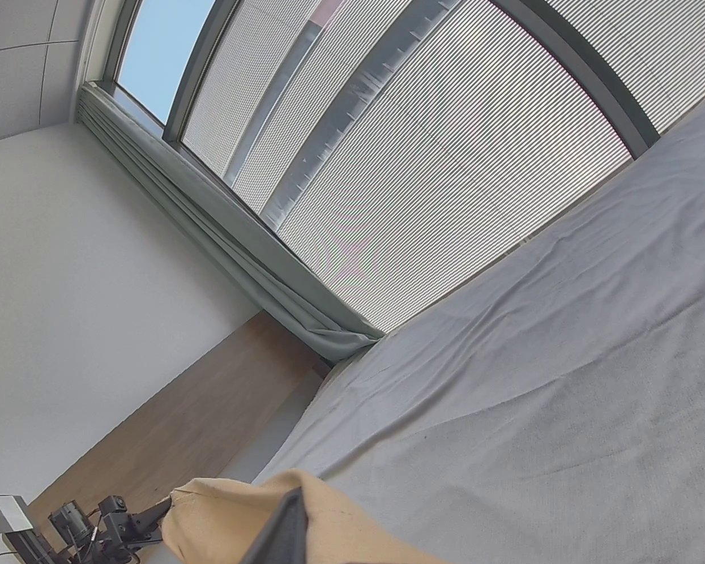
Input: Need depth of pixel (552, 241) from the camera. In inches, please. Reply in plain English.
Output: It's 29.8 inches away.
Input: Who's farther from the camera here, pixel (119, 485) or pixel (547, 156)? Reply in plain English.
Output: Pixel (547, 156) sits farther back.
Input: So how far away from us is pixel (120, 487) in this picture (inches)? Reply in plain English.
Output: Maybe 23.7 inches.
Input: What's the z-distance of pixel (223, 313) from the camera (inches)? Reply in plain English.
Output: The depth is 53.4 inches.
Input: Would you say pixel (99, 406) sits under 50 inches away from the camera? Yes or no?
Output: Yes
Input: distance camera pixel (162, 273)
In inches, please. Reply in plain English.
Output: I'd estimate 49.7 inches.
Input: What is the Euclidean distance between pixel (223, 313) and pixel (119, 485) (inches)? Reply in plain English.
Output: Just about 35.4 inches.
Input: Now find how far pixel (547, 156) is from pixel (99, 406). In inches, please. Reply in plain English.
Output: Around 71.1 inches.
